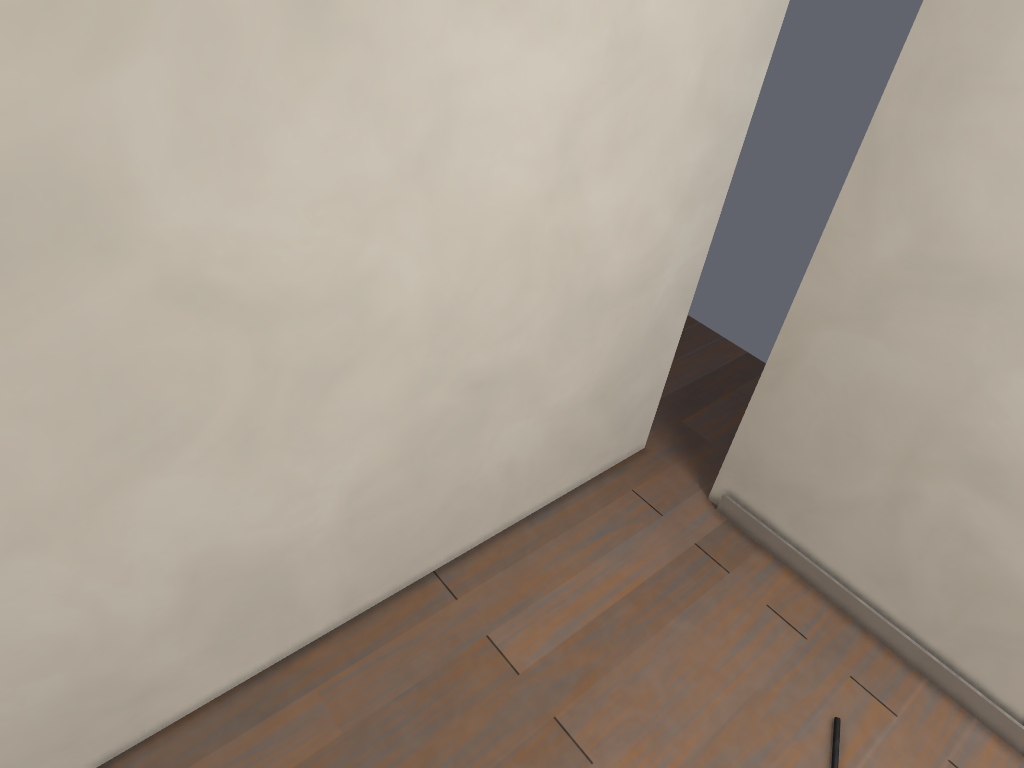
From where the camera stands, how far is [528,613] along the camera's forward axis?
1972 mm

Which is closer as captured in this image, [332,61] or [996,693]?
[332,61]

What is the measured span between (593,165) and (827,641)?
5.011 feet

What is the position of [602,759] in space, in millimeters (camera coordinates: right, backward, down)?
(222, -1681, 920)

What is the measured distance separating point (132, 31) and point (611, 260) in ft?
3.85

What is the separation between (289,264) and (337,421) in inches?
15.60

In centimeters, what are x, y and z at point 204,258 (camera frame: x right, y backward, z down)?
(-47.0, -104.9, -19.2)

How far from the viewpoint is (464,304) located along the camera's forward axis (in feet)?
4.88

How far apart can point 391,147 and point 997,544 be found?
1.70 m

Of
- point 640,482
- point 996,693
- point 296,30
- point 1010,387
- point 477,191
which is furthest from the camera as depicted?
point 640,482

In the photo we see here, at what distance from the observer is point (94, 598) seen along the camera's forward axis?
1274 millimetres

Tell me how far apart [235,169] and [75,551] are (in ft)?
2.38

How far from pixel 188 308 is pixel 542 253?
30.54 inches

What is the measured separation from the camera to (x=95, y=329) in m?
1.00

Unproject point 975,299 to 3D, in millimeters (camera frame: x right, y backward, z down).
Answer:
(1046, -1549, -191)

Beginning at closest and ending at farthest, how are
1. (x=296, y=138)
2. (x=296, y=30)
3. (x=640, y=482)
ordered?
(x=296, y=30)
(x=296, y=138)
(x=640, y=482)

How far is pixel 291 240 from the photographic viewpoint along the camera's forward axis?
1.13 metres

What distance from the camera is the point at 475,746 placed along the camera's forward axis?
167.1 cm

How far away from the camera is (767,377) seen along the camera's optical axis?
2.05m

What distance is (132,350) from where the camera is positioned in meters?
1.06

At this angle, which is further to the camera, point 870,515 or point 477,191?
point 870,515

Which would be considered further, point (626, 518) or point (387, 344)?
point (626, 518)

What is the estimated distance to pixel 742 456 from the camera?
2.22 m
